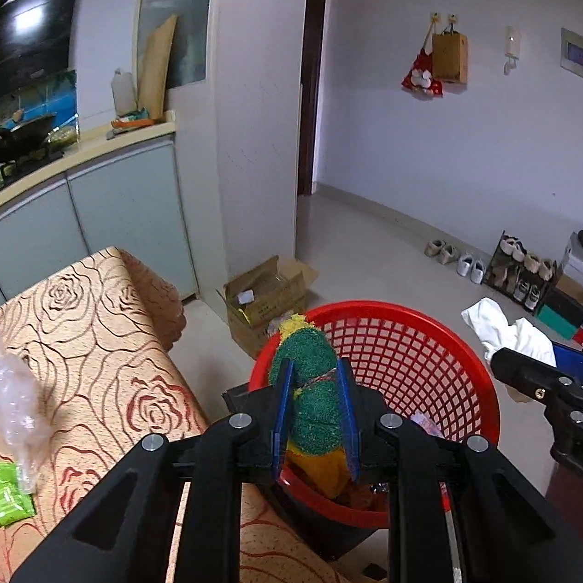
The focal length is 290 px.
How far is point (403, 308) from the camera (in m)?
0.274
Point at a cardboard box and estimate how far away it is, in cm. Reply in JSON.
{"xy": [278, 284], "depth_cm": 97.1}
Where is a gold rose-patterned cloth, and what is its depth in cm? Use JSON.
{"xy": [96, 330], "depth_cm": 21.4}
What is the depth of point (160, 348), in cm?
21.1
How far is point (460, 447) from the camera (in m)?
0.064
